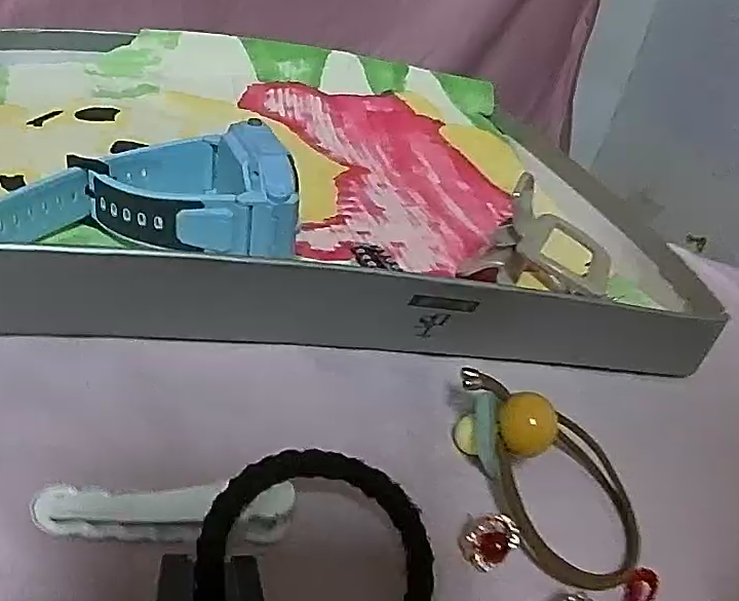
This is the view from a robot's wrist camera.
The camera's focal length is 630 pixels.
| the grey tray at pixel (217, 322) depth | 6.7 inches |
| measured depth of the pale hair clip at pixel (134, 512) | 4.8 inches |
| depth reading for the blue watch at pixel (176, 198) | 7.2 inches |
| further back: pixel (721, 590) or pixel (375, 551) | Pixel (721, 590) |
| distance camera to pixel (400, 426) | 6.9 inches |
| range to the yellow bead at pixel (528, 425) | 6.6 inches |
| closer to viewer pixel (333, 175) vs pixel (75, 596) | Pixel (75, 596) |
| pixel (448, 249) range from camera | 10.7 inches |
